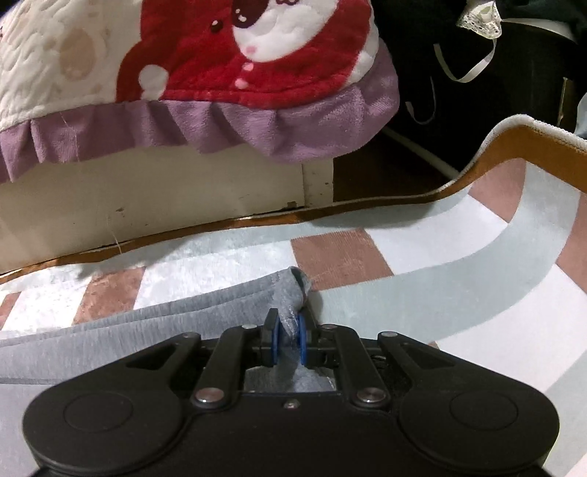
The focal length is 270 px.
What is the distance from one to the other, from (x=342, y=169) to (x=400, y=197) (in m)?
0.090

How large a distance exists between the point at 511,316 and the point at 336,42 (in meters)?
0.225

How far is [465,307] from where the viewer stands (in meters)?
0.159

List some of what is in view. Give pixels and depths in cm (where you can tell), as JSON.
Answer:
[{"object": "grey garment", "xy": [290, 297]}, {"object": "rug", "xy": [404, 294], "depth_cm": 17.9}]

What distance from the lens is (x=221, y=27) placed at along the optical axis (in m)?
0.148

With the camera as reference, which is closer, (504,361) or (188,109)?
(504,361)

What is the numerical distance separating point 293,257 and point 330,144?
0.093 m

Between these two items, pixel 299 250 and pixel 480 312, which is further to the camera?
pixel 299 250

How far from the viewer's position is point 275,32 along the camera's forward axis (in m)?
0.141

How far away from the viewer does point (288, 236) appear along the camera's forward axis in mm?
243

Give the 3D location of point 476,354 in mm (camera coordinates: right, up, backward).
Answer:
(116, -62, -131)

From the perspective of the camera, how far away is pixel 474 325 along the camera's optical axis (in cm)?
14.6

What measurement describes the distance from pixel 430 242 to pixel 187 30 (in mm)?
273

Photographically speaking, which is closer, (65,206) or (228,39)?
(228,39)

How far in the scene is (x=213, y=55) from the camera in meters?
0.162

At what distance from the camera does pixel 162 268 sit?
22.3 cm

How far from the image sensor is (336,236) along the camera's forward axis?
237 millimetres

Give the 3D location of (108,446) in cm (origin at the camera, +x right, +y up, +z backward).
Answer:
(-3.5, -3.7, -3.3)
